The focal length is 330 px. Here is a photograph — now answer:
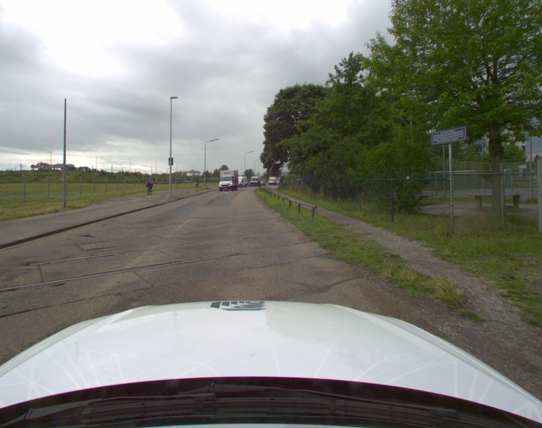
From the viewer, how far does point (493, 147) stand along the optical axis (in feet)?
38.4

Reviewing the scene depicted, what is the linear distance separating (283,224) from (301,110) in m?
32.0

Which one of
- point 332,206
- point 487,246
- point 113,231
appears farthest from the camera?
point 332,206

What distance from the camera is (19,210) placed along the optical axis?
1448 centimetres

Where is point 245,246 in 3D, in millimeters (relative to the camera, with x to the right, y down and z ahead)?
(-619, 705, 7619)

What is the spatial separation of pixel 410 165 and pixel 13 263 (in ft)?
47.7

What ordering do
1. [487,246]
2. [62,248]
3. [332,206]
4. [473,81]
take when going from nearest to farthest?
[62,248]
[487,246]
[473,81]
[332,206]

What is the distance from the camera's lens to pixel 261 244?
7.96 meters

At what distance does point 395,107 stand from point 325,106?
36.8 ft

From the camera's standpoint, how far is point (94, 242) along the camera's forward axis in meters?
8.06

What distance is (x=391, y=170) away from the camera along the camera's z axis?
580 inches

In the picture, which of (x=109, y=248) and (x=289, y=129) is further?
(x=289, y=129)

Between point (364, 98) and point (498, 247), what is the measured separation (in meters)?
21.3

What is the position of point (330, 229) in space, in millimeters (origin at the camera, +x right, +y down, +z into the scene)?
(1592, 400, 9712)

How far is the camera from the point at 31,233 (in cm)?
883

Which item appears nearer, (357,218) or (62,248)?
(62,248)

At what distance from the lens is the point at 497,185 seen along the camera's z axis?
10250 mm

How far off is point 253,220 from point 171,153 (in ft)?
58.3

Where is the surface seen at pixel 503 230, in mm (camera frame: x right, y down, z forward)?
(6269, 382, 10047)

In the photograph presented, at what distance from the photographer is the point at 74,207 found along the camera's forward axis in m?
16.1

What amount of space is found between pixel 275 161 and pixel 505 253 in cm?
4190

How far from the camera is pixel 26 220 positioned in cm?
1160

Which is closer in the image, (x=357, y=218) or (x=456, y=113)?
(x=456, y=113)
